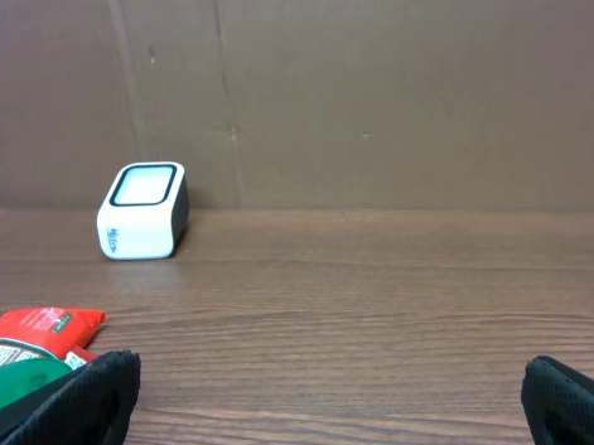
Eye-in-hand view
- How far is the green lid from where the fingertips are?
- 224 millimetres
